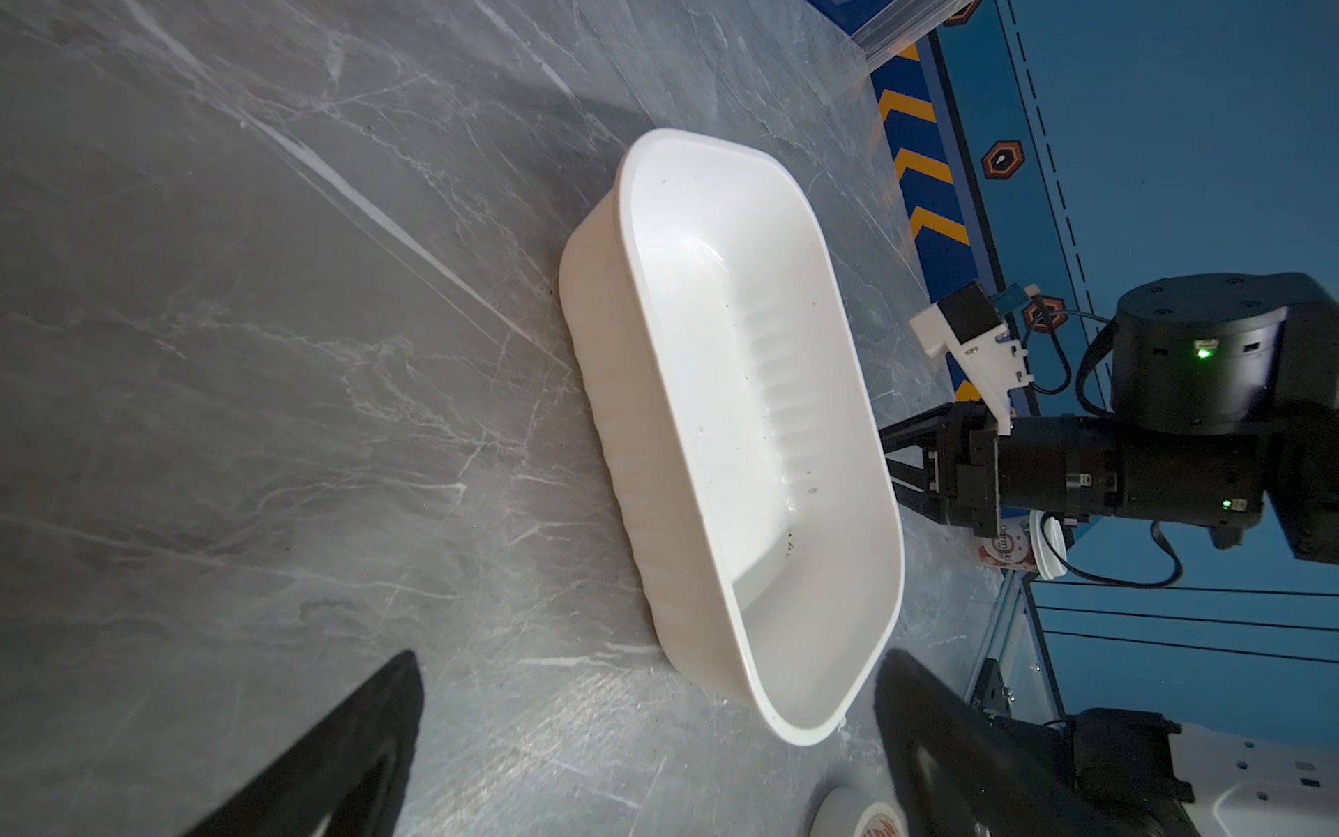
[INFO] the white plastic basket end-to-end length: 23.8 cm
